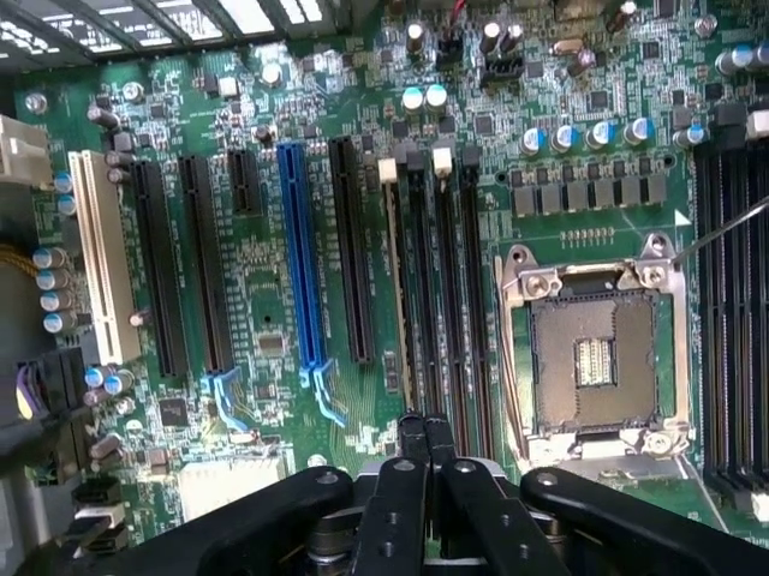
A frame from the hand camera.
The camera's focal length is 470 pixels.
[request] Is the width of the empty CPU socket at (596, 359) over 4.7 inches? (Y/N)
[reply] N
[request] In the picture, would the ram at (394, 288) be moved right or left to get to the empty CPU socket at (596, 359)?
[reply] right
